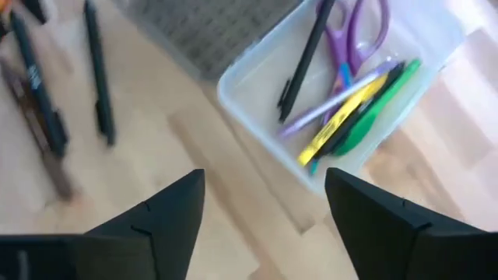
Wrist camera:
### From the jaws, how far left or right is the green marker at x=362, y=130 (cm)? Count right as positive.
9.5

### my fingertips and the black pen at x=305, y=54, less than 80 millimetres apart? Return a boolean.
false

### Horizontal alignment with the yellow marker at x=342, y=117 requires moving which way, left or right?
right

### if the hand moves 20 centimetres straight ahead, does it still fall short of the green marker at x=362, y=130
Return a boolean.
false

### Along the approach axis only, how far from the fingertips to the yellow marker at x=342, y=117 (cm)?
12.7

